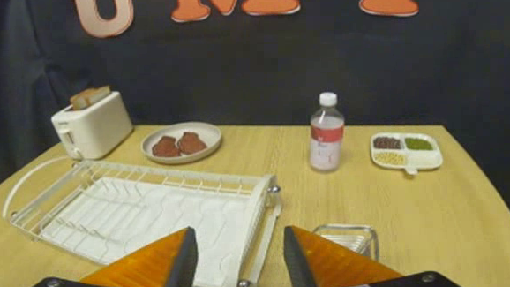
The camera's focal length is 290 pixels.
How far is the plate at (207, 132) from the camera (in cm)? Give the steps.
Real size ≈ 20.7 cm
Edges: (142, 151), (220, 135)
Size in the image = √((220 - 142)² + (151 - 135)²) = 80 px
Depth = focal length × real size / size in the image = 290 × 20.7 / 80 = 75.0 cm
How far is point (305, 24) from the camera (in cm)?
68.7
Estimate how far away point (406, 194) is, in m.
0.447
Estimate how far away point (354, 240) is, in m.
0.343
